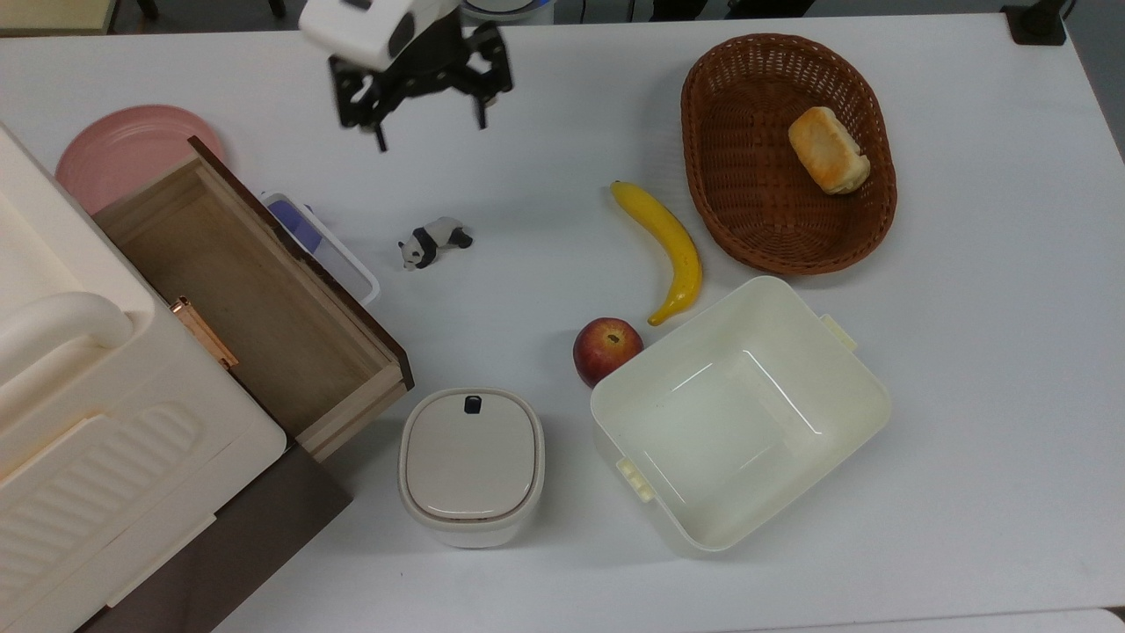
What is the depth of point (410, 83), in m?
0.624
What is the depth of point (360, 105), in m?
0.659
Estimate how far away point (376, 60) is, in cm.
50.7
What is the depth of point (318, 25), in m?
0.507
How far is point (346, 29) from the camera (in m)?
0.504
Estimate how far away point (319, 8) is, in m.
0.508
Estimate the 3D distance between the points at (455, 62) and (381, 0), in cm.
13.0
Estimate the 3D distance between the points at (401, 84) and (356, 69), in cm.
3.6
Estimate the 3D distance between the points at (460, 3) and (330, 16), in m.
0.105
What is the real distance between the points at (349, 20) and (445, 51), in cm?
9.6
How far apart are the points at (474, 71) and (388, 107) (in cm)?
8.4
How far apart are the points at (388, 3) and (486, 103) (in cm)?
19.5
